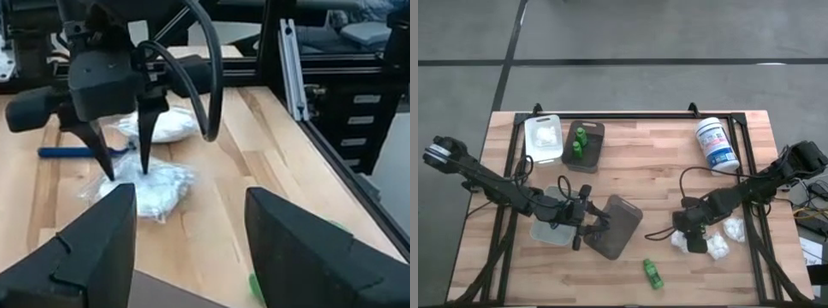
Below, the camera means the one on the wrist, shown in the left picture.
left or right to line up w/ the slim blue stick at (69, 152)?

From what I can see, left.

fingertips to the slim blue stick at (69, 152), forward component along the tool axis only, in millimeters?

Around 339 mm to go.

